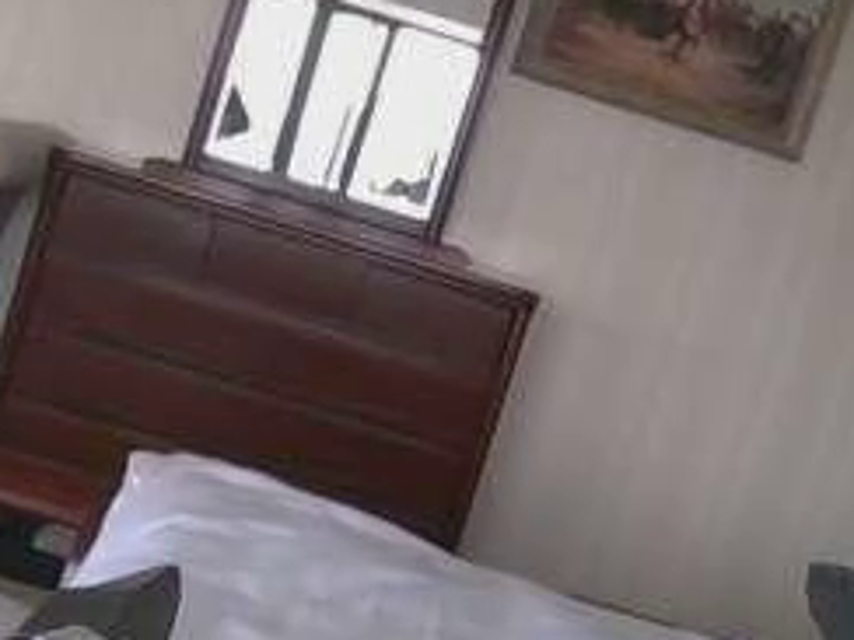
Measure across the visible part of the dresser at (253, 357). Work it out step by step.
Physical size ≈ 113.5 cm
Endpoints: (18, 284), (492, 432)
Size in the image = sqrt((492 - 18)^2 + (432 - 284)^2) = 497 px
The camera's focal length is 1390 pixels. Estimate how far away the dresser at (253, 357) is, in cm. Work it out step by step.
Depth = focal length * physical size / size in the image = 1390 * 113.5 / 497 = 317.4 cm
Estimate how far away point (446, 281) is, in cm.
317.8
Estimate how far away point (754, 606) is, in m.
3.747
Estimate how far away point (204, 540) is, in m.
1.477
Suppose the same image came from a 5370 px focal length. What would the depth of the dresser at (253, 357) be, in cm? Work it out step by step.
Depth = focal length * physical size / size in the image = 5370 * 113.5 / 497 = 1226.3 cm
